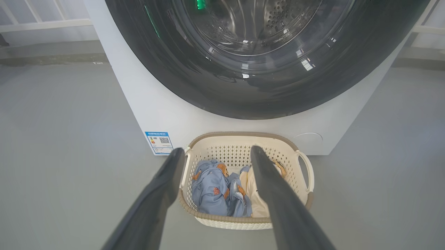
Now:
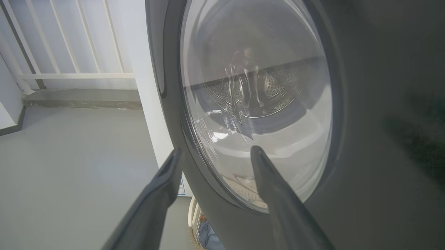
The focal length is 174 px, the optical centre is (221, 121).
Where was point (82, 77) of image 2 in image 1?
[45, 26]
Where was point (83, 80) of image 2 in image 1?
[48, 31]
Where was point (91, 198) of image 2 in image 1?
[70, 162]
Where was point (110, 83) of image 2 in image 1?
[79, 33]
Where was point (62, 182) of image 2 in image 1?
[37, 147]
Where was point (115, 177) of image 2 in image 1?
[96, 138]
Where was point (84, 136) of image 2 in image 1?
[57, 96]
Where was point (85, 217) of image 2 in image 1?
[65, 183]
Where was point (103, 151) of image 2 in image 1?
[80, 111]
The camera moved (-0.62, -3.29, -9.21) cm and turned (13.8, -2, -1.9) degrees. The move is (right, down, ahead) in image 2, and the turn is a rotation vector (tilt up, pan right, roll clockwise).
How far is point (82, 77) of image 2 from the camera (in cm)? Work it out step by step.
In image 1: (45, 26)
Lens distortion: too large to triangulate
Estimated depth ~ 118.6 cm
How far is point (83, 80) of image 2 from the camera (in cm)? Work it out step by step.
In image 1: (48, 31)
Lens distortion: too large to triangulate
Estimated depth ~ 125.1 cm
